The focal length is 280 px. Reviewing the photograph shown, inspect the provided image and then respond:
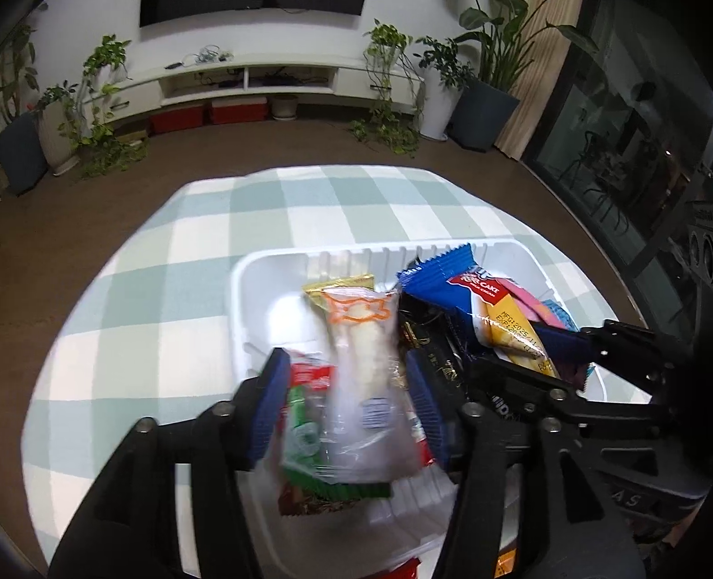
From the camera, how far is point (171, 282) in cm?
18.3

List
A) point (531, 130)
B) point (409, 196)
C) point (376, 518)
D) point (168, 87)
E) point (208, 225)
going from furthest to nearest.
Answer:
point (531, 130), point (168, 87), point (409, 196), point (208, 225), point (376, 518)

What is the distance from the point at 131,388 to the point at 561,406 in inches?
9.12

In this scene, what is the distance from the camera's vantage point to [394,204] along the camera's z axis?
30.7 centimetres

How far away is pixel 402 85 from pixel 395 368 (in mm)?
1751

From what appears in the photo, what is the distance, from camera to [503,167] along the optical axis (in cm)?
182.3

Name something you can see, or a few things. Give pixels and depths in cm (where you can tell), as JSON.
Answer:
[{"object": "clear packet", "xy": [363, 379]}, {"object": "white tray", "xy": [266, 284], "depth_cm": 19.3}]

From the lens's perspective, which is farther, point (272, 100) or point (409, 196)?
point (272, 100)

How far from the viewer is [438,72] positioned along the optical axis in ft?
4.342

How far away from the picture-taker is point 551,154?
1.986m

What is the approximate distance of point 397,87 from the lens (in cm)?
134.3

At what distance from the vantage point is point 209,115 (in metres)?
1.321

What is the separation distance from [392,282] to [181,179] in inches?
47.95

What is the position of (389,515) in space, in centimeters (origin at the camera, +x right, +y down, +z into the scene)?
(2.1, 13.7, 12.8)

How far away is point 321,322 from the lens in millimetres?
197

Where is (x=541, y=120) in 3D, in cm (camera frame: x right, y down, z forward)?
(166.5, -148.8, 173.4)

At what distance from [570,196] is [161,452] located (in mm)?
2777

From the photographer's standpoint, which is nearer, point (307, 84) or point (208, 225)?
point (208, 225)
